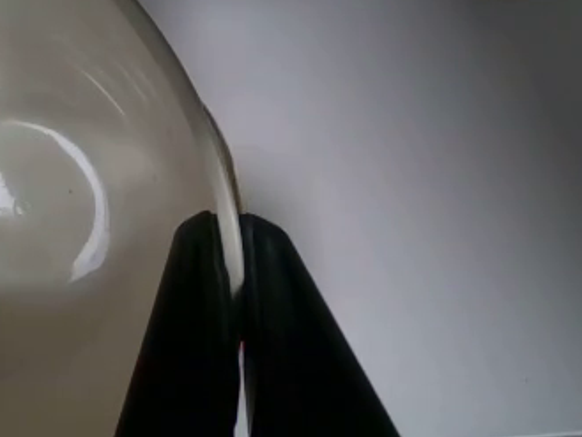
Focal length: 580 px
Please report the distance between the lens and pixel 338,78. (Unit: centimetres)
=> 22.3 centimetres.
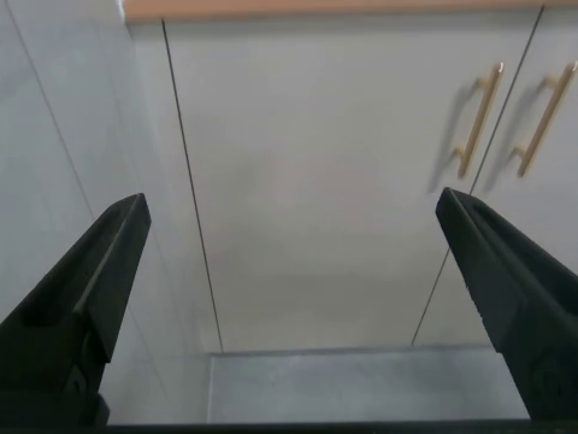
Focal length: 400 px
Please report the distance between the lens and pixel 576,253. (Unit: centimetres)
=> 68.0 centimetres.
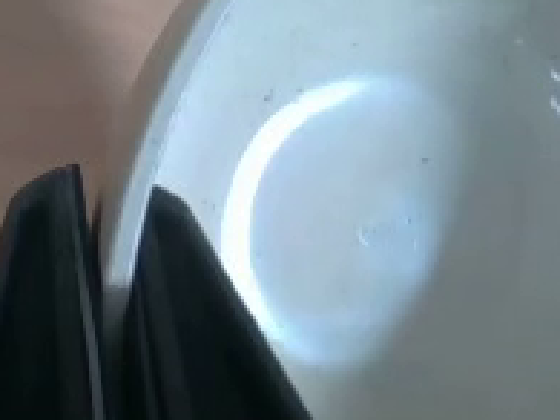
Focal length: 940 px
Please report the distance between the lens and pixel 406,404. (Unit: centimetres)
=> 17.6 centimetres.
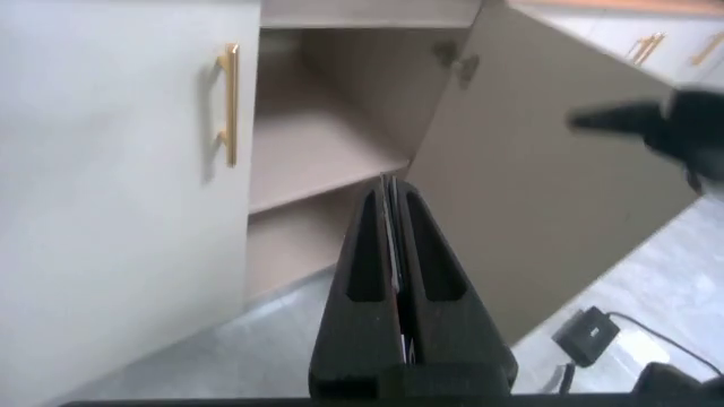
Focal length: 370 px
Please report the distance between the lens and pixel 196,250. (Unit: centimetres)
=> 57.1 centimetres.
